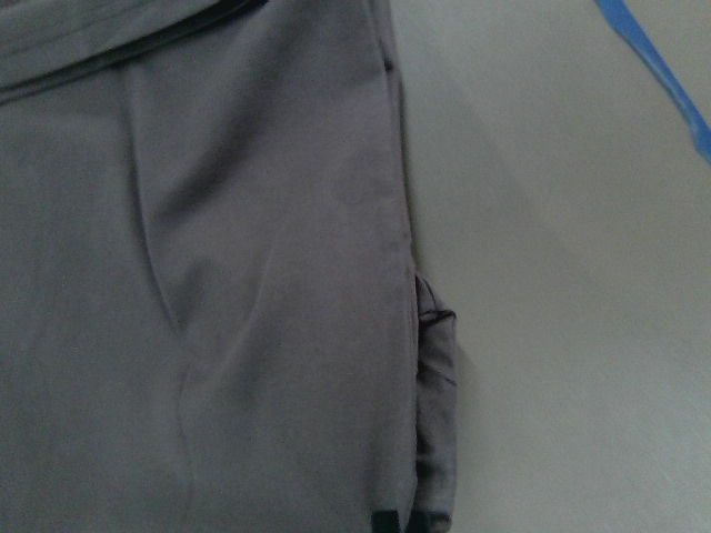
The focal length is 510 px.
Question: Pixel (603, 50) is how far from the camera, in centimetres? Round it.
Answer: 23 centimetres.

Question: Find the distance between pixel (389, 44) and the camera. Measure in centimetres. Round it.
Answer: 24 centimetres.

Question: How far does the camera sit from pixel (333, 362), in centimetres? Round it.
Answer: 23 centimetres.

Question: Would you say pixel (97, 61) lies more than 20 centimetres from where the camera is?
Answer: Yes.

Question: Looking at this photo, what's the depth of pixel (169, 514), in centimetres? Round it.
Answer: 25 centimetres.

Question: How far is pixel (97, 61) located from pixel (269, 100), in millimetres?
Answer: 94 millimetres.

